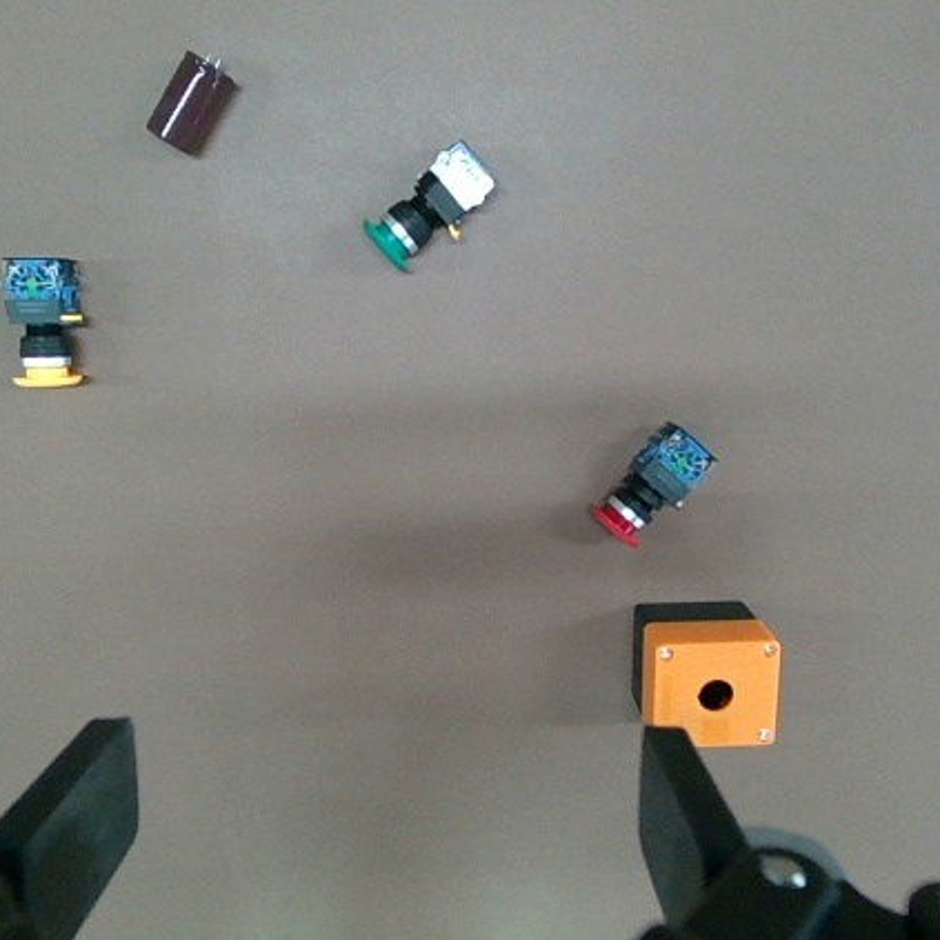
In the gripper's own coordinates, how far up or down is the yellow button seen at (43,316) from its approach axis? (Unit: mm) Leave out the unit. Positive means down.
-87

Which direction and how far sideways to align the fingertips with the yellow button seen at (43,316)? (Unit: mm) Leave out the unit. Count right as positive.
-230

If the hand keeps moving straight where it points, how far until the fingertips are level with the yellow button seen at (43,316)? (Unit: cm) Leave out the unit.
36.2

